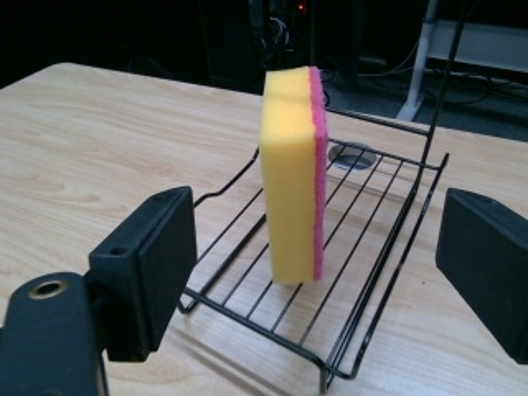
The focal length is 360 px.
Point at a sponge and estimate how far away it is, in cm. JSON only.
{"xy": [294, 127], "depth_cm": 15.6}
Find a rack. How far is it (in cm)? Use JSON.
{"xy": [315, 317], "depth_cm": 24.3}
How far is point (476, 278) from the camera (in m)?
0.085
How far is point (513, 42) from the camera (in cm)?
130.4
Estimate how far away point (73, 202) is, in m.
0.347
